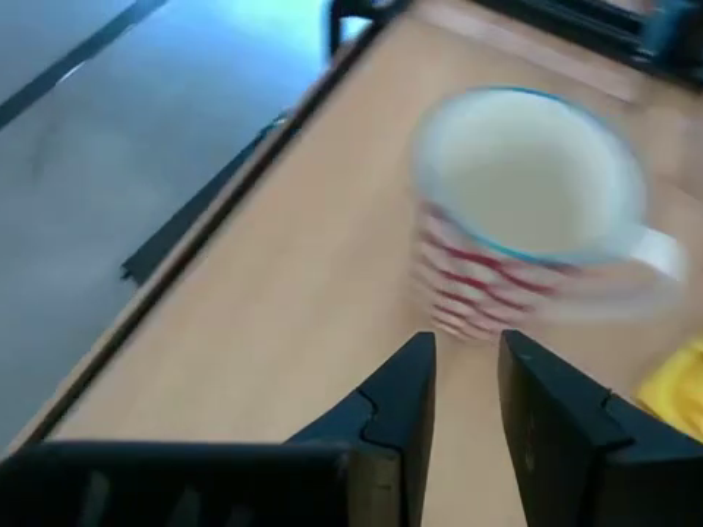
Operator: would sliding the gripper to the right take it further from the red-and-white patterned mug at (527, 174)? Format: JSON
Robot: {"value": false}
Operator: Does 0.08 m of forward motion undershoot the red-and-white patterned mug at (527, 174), in terms of where the gripper's fingertips end up? Format: JSON
Robot: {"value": true}
Operator: Regarding the picture, is the handle at (580, 306) down or up from the red-and-white patterned mug at (527, 174)? Format: JSON
Robot: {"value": "down"}
Operator: Moving the handle at (580, 306) so it sits at the red-and-white patterned mug at (527, 174): farther from the camera, or closer to the camera? Format: JSON
Robot: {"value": "closer"}
Operator: To widen the gripper's gap from the handle at (580, 306), is a move to the left or to the right needed? Format: JSON
Robot: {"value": "left"}
